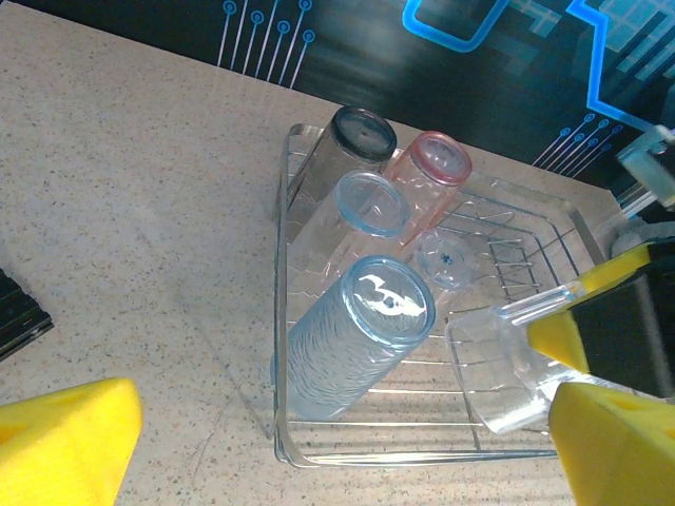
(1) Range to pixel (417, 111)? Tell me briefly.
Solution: About 69 centimeters from the camera.
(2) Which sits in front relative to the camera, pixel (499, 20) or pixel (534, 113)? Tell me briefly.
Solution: Going with pixel (499, 20).
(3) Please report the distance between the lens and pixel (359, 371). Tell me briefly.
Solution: Roughly 27 centimeters from the viewpoint.
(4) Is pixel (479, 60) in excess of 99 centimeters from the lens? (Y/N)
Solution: N
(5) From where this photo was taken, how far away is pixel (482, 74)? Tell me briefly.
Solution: 64 centimeters.
